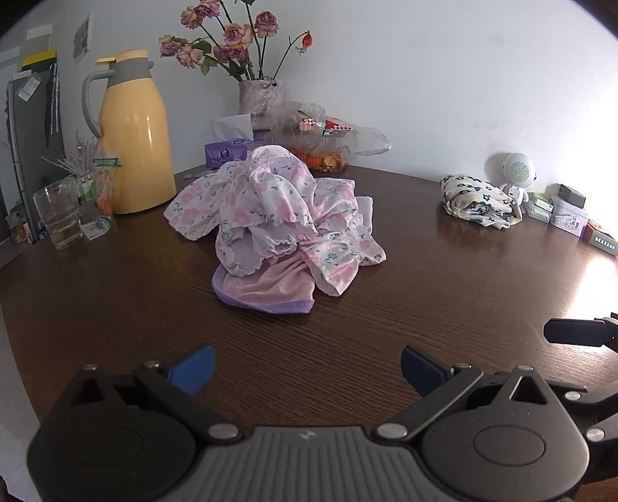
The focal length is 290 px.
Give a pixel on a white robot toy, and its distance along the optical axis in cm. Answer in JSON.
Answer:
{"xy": [516, 174], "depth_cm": 47.2}

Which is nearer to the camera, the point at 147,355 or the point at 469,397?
the point at 469,397

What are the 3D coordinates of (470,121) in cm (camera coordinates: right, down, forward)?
(37.4, -36.5, 51.9)

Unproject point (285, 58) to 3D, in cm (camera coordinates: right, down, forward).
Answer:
(-6.8, -61.3, 63.0)

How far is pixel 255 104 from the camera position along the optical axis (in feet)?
2.115

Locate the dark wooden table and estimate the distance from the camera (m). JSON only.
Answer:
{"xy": [444, 278], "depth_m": 0.285}

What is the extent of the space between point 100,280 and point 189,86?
911mm

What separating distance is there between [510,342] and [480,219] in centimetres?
27.3

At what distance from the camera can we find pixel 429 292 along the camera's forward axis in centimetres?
26.4

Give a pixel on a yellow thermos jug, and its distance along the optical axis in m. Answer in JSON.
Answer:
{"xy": [133, 135], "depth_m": 0.380}

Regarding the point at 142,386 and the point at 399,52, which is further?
the point at 399,52

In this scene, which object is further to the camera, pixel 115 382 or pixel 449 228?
pixel 449 228

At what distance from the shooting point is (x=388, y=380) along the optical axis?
18.2cm

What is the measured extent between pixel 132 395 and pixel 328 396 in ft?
0.414

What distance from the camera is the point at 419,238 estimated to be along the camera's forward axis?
361 millimetres

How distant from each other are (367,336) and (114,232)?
417 millimetres

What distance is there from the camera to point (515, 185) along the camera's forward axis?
49.6 cm

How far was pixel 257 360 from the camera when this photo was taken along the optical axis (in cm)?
19.7

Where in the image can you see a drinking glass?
(58, 212)

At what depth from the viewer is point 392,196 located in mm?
507

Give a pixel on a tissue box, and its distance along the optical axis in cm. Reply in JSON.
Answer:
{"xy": [228, 151], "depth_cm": 64.0}

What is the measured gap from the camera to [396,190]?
0.543 metres
